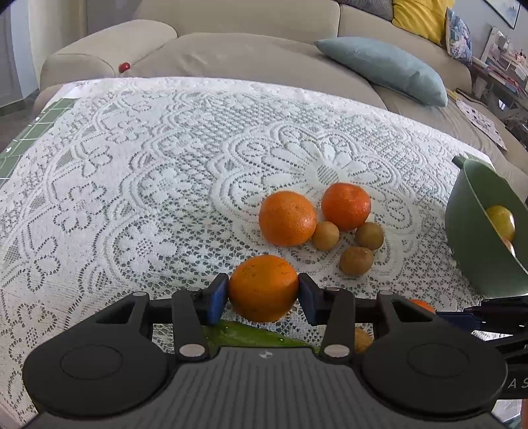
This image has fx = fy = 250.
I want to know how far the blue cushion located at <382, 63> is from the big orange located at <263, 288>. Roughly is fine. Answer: My estimate is 75 cm.
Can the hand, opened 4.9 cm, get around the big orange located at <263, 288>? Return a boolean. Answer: True
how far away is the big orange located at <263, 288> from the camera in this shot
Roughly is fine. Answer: That's 13 cm.
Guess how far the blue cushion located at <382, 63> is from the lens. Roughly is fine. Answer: 56 cm from the camera.
